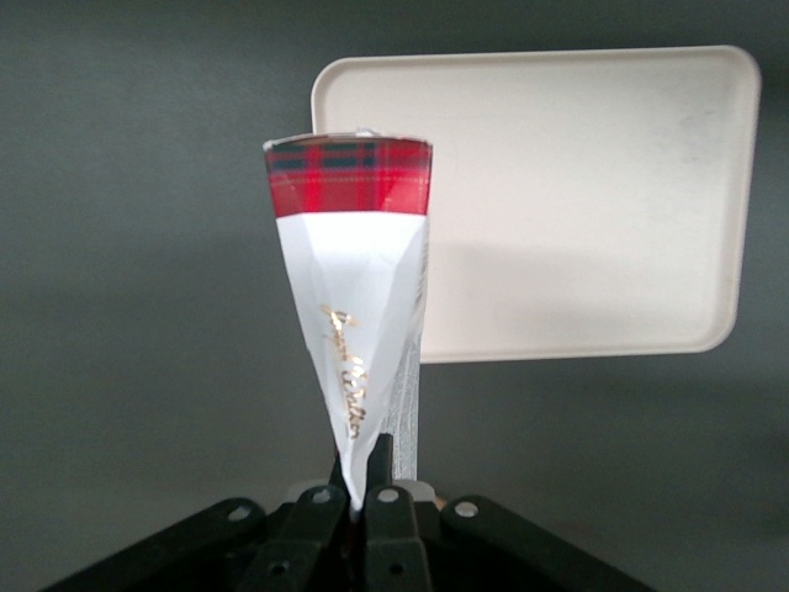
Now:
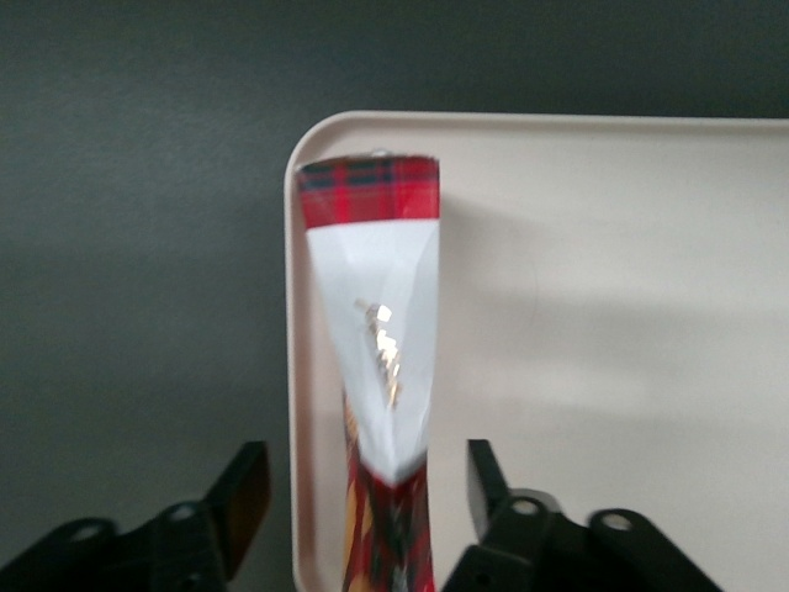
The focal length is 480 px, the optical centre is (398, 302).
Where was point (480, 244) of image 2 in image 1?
[422, 133]
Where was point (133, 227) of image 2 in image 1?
[223, 134]
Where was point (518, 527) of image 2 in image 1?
on the gripper
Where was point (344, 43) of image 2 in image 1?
[338, 20]
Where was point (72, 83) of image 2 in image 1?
[186, 51]
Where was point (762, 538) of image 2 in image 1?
[598, 302]
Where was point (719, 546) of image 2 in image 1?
[574, 310]
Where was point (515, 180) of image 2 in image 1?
[440, 94]
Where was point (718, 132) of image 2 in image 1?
[552, 60]
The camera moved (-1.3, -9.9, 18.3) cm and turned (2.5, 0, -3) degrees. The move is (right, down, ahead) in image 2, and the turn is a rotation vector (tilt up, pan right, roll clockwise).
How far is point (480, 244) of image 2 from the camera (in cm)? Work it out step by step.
In image 1: (422, 133)
Lens distortion: small
With the camera's turn undone = (422, 133) rotated by (-2.5, 0, 3) degrees = (430, 158)
Parallax in y = 158 - 244 = -86 px
Pixels from centre = 158 - 302 = -144 px
Depth = (focal length * move down - pixels from centre * move ahead) / parallax = (480 * (-9.9) - (-144) * 18.3) / (-86) = (-4752 - (-2635.2)) / (-86) = -2116.8 / (-86) = 24.6 cm
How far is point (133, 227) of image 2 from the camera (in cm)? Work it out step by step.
In image 1: (223, 134)
Lens distortion: small
With the camera's turn undone = (223, 134) rotated by (-2.5, 0, 3) degrees = (234, 148)
Parallax in x = 234 - 133 = 101 px
Pixels from centre = 234 - 398 = -164 px
Depth = (focal length * move right - pixels from centre * move ahead) / parallax = (480 * (-1.3) - (-164) * 18.3) / 101 = (-624 - (-3001.2)) / 101 = 2377.2 / 101 = 23.5 cm
